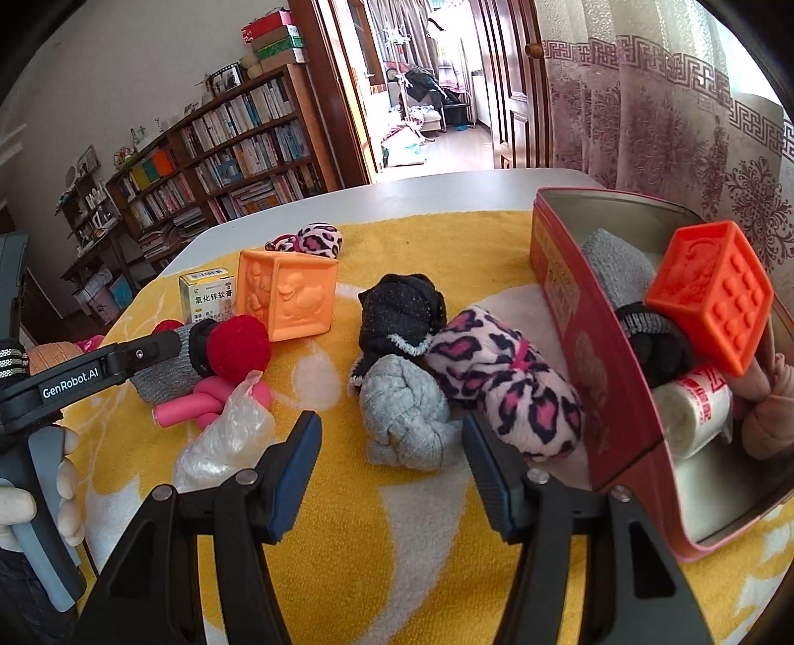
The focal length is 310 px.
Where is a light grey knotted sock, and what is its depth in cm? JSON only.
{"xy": [405, 417], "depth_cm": 11.9}
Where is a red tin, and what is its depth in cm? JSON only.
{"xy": [571, 307], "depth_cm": 14.4}
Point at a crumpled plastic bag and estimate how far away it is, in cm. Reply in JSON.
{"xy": [224, 442], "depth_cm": 11.9}
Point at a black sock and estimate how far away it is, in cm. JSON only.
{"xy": [402, 312], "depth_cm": 15.7}
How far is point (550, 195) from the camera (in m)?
0.192
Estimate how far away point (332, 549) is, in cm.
11.3
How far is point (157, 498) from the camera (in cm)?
5.6
